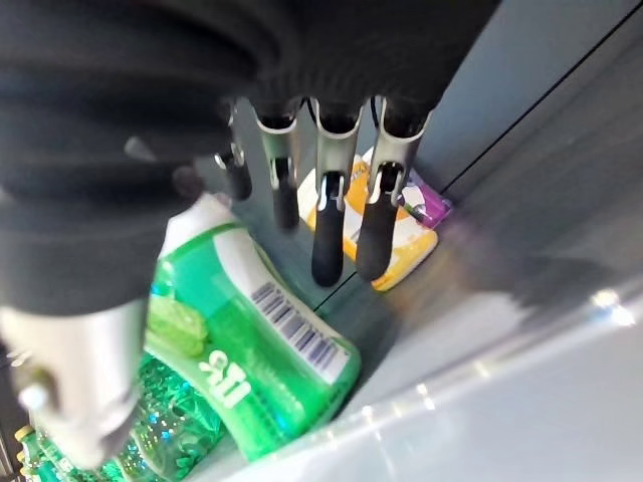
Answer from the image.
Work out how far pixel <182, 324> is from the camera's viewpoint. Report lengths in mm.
108 millimetres
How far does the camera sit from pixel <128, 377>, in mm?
93 millimetres
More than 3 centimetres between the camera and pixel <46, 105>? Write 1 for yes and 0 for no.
1
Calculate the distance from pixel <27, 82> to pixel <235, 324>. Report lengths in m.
0.083 metres
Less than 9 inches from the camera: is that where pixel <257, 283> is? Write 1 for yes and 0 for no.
1
